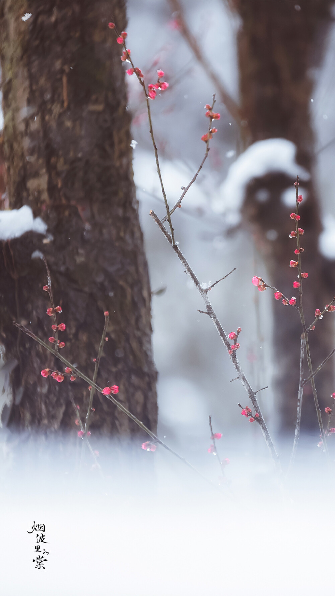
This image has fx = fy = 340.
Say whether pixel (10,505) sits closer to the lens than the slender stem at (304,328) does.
no

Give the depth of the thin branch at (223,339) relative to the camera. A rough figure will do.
382 mm

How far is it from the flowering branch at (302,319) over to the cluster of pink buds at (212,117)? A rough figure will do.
256 mm

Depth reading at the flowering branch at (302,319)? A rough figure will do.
385 mm

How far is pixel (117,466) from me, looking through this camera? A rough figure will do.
501 mm

